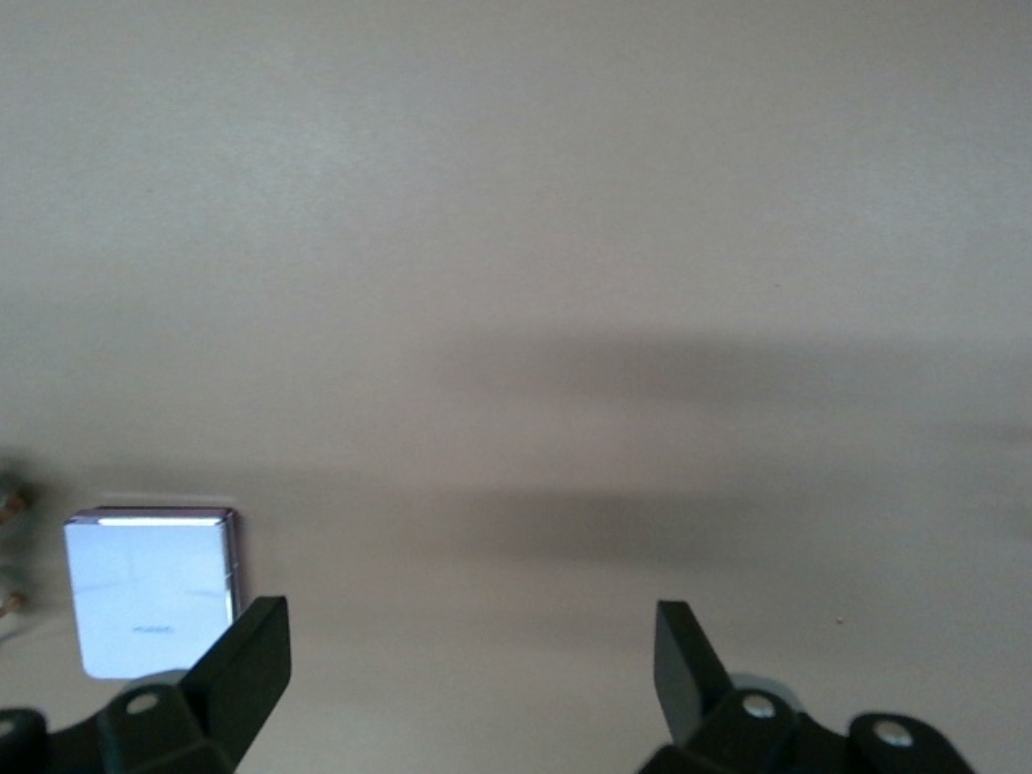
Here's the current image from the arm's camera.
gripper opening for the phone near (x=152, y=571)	3.1 in
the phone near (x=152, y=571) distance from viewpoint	11.8 in
